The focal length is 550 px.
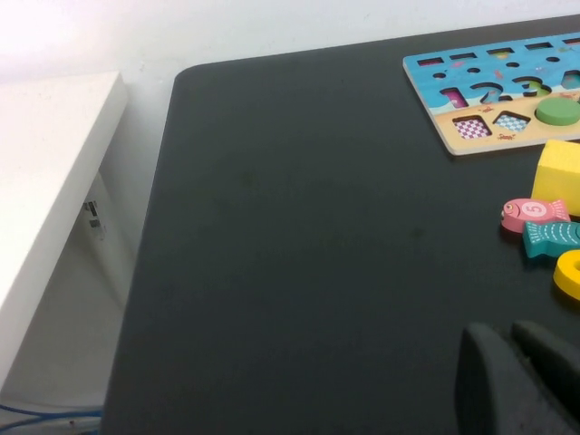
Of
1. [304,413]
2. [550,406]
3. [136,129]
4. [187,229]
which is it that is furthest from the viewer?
[136,129]

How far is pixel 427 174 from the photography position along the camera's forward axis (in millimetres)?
449

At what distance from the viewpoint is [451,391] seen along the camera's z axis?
0.297 metres

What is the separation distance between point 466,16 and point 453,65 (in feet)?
0.358

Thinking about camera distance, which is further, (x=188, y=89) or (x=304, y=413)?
(x=188, y=89)

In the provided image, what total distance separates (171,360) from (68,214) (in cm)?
22.5

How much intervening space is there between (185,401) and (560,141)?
30.8cm

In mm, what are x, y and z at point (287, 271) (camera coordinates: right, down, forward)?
(-3, 33, 379)

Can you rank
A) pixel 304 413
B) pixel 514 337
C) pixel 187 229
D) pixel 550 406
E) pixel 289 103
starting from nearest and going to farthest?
pixel 550 406
pixel 514 337
pixel 304 413
pixel 187 229
pixel 289 103

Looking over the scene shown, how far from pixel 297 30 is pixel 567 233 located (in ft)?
1.356

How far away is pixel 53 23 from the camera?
0.640 meters

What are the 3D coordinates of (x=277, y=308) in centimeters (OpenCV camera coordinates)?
(-0.9, 5.5, 35.4)

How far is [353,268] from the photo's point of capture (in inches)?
14.74

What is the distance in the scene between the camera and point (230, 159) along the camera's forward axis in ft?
1.638

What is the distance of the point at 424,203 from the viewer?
16.55 inches

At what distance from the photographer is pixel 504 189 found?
42.3cm

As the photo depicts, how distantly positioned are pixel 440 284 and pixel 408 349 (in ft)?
0.188

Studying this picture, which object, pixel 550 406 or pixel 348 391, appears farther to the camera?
pixel 348 391

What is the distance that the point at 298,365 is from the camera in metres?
0.319

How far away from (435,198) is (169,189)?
0.220 metres

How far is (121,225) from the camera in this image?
2.656 feet

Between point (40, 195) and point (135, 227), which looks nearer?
point (40, 195)

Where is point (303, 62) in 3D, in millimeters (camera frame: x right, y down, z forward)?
(13, -186, 642)
